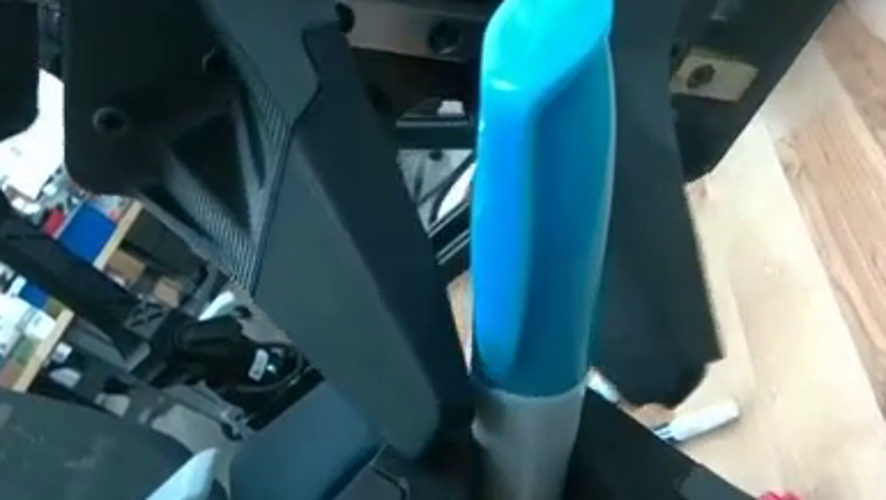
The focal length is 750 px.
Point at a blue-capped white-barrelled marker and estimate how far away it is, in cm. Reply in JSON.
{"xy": [548, 107], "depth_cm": 5.6}
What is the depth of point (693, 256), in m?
0.094
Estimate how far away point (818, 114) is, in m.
0.393
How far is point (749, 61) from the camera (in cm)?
15.9
